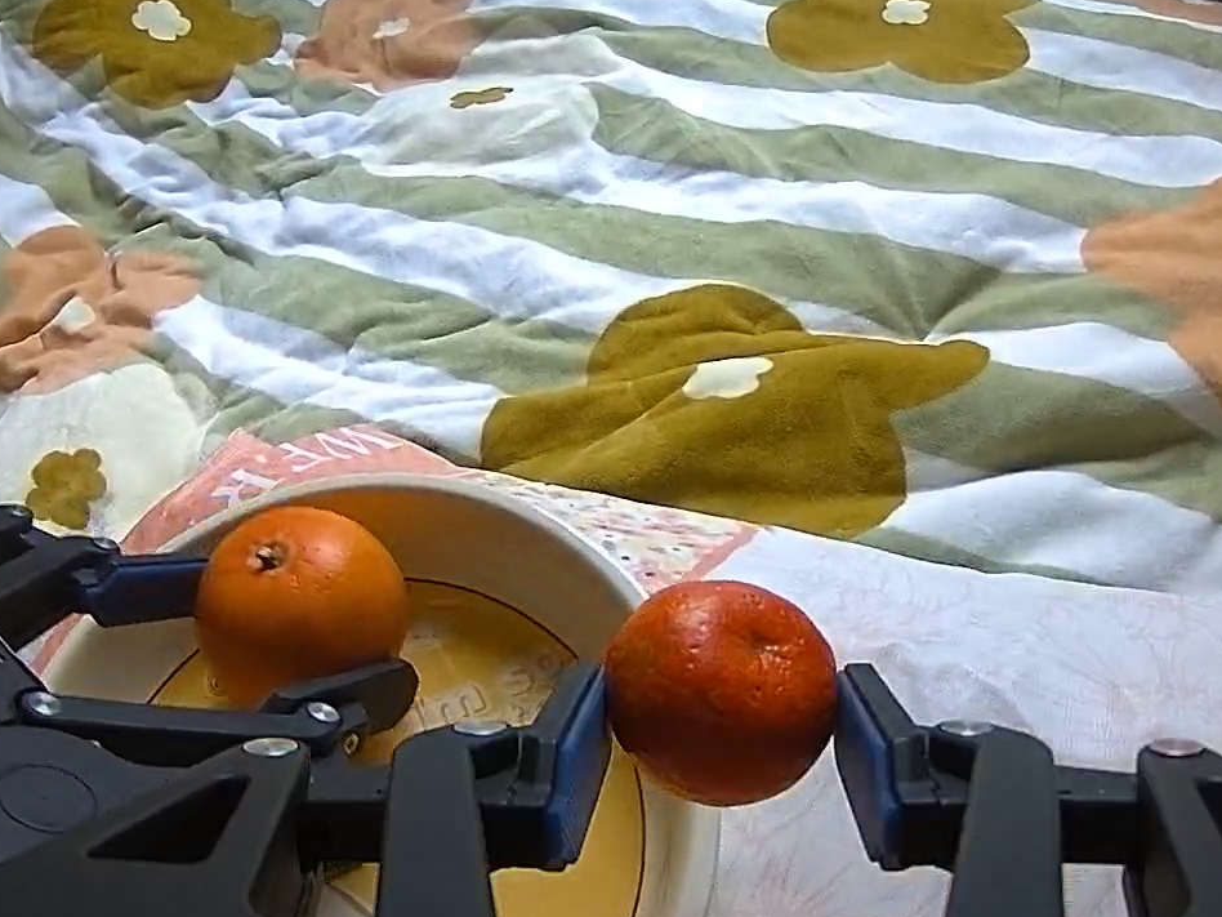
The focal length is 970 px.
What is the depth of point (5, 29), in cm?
80.5
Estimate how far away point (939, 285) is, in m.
0.647
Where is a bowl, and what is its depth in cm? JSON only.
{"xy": [512, 599], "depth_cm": 25.7}
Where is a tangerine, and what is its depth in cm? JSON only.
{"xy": [719, 675], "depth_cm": 12.5}
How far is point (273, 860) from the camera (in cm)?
7.1
